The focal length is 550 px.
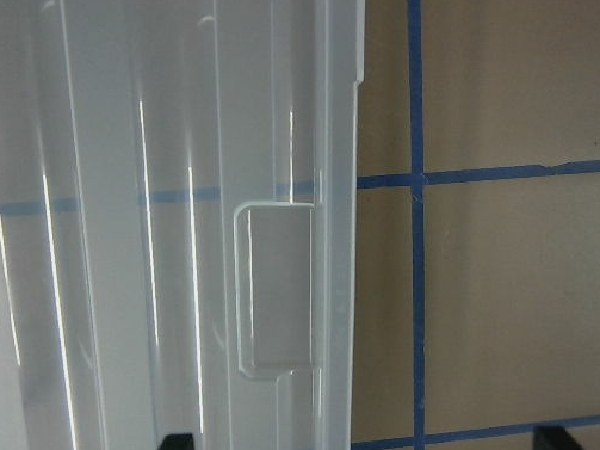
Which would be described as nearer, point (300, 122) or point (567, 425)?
point (300, 122)

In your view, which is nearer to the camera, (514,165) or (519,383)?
(514,165)

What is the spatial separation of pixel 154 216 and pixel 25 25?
0.522 feet

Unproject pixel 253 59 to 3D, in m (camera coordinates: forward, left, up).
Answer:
(0.416, 0.034, 0.122)

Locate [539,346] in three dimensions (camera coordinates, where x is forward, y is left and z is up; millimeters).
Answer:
(483, -213, -108)

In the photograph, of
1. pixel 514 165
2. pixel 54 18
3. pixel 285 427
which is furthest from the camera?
pixel 285 427

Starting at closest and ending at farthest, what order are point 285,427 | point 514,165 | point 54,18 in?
point 54,18 < point 514,165 < point 285,427

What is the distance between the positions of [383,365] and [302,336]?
7.7 centimetres

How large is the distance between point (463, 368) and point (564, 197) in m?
0.17

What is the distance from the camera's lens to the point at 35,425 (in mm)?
464

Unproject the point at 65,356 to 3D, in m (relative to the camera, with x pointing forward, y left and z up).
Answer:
(0.453, 0.190, -0.107)

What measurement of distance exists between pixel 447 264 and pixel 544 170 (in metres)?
0.11

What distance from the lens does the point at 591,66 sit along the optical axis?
0.43m

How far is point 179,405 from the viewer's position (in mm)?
472

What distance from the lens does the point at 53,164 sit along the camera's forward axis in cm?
42.1

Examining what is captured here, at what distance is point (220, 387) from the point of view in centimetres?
47.1

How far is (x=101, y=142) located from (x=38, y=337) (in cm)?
16.5

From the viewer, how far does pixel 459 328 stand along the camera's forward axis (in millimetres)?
474

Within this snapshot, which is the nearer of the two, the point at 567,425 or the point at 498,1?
the point at 498,1

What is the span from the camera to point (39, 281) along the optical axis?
1.441 feet

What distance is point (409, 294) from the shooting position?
18.28 inches

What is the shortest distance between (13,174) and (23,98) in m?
0.06

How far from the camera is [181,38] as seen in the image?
40.9 cm
